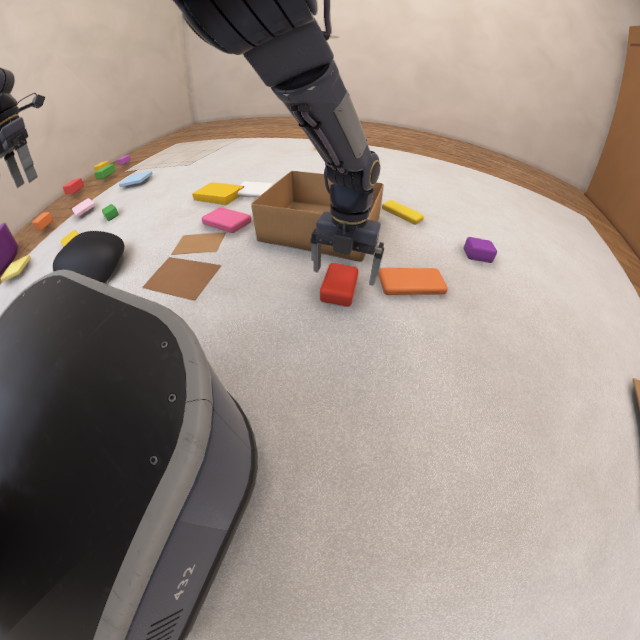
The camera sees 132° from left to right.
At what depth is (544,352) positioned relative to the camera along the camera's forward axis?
0.493m

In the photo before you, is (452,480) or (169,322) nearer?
(169,322)

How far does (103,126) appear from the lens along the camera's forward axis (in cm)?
146.3

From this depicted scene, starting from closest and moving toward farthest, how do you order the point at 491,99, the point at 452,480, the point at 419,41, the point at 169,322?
the point at 169,322
the point at 452,480
the point at 419,41
the point at 491,99

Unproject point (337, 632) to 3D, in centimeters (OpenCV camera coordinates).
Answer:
(2.4, 42.6, 20.1)

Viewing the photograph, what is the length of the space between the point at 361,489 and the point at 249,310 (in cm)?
40.4

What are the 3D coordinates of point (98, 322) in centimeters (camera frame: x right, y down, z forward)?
(-23.5, 0.3, 22.8)

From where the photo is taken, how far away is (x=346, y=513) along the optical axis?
32.6 centimetres

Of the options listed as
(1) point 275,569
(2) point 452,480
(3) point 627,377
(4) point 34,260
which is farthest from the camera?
(4) point 34,260

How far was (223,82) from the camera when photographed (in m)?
2.040

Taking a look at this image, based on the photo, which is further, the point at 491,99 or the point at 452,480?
the point at 491,99

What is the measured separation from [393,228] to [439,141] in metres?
1.638

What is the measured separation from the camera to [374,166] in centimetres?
36.4

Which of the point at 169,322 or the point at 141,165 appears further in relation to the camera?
the point at 141,165

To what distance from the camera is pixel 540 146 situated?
156.6 centimetres

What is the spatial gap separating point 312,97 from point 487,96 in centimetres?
252.8

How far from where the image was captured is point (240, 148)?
1.408 m

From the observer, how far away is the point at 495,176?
1278mm

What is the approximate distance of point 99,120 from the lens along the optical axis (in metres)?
1.393

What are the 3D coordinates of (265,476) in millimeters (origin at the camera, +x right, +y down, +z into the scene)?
(-81, 232, 360)

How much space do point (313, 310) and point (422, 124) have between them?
2374 millimetres

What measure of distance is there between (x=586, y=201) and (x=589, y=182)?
50.7 centimetres

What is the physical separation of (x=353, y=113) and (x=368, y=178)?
0.406 feet
